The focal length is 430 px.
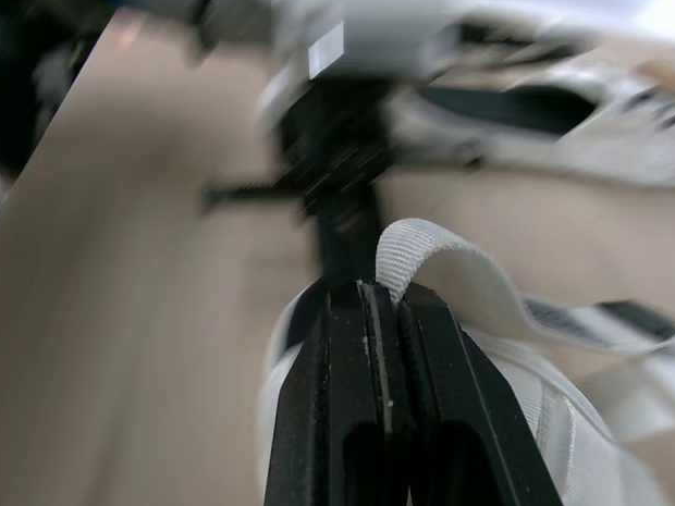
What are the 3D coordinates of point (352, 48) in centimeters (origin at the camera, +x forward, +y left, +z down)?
(14.2, -0.5, -6.8)

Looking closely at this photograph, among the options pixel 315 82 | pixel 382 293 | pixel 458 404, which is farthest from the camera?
pixel 315 82

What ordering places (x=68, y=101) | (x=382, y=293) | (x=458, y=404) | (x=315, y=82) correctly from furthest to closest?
(x=68, y=101) > (x=315, y=82) > (x=382, y=293) > (x=458, y=404)

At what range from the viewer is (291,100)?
17.4 centimetres

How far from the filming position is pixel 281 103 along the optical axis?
18.1 centimetres

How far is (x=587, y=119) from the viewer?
0.962ft

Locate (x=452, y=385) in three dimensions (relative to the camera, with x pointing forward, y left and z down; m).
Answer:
(0.061, -0.017, 0.019)

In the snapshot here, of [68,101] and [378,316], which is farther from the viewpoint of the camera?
[68,101]

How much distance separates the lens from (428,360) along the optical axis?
0.064 meters

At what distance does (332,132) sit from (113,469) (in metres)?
0.146

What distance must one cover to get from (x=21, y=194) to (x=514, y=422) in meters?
0.265

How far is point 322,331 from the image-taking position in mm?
70

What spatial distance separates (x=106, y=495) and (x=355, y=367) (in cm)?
13.4

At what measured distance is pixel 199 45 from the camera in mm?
220

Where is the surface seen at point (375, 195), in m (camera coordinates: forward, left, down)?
(0.172, -0.015, -0.023)

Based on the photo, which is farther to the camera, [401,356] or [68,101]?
[68,101]

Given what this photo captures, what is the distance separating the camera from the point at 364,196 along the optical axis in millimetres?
171

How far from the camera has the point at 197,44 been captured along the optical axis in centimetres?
22.0

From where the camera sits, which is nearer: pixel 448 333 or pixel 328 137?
pixel 448 333

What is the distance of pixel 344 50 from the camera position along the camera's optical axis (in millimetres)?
143

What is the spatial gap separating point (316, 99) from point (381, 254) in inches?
3.56

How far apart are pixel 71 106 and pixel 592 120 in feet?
1.194
